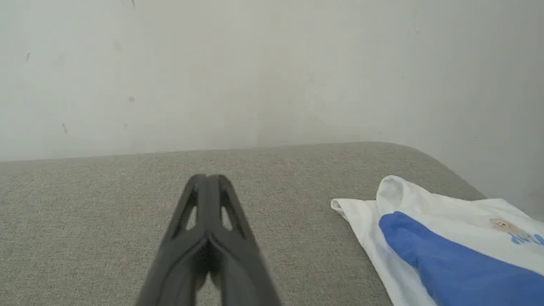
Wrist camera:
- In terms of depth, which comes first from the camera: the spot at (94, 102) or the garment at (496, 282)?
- the garment at (496, 282)
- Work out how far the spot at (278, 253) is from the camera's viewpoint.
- 303 millimetres
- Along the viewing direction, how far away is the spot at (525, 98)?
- 700 millimetres
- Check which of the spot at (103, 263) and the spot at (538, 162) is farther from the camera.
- the spot at (538, 162)
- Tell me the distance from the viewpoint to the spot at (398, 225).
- 297 millimetres
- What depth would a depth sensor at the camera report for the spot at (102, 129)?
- 573 millimetres
